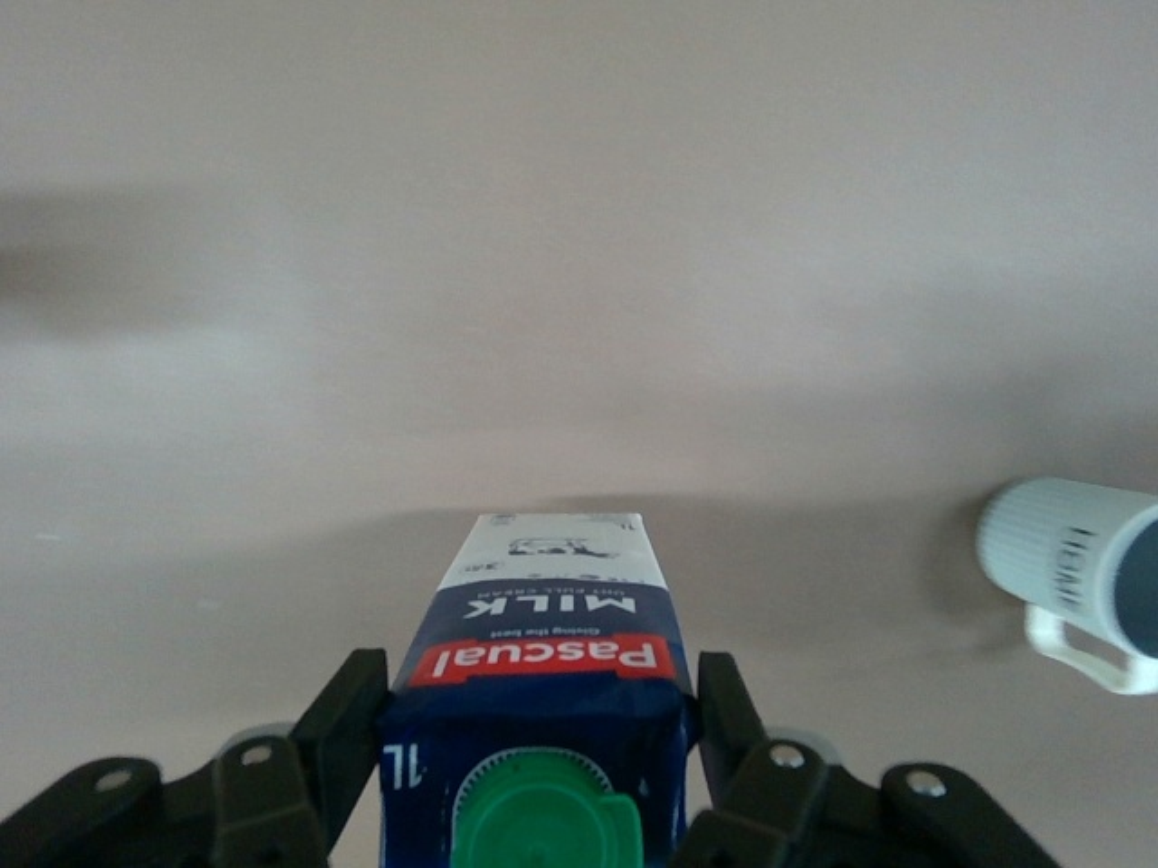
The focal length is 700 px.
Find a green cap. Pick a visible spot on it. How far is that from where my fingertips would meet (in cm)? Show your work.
Where the fingertips would meet: pixel (540, 706), depth ≈ 16.4 cm
Green cap: pixel (541, 827), depth ≈ 12.7 cm
Forward = object depth - fingertip depth = 12.7 - 16.4 = -3.7 cm
Right of the fingertips ≈ 0.2 cm
Down from the fingertips ≈ 0.8 cm
Straight-line distance = √(forward² + right² + down²) = √((-3.7)² + 0.2² + 0.8²) = 3.8 cm
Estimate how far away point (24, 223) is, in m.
0.366
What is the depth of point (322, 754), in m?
0.118
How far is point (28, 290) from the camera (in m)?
0.369
